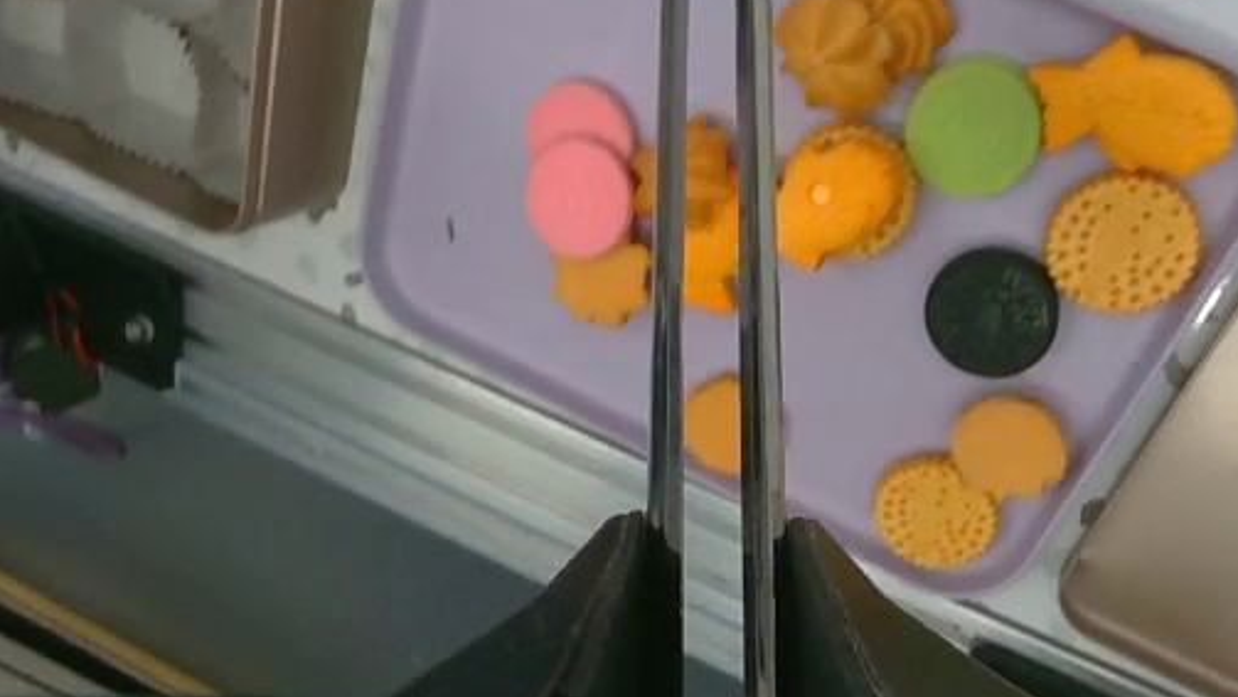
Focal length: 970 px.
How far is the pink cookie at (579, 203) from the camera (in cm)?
35.3
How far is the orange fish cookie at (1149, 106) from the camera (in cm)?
28.5
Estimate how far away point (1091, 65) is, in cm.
29.4
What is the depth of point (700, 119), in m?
0.346
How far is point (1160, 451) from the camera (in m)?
0.349
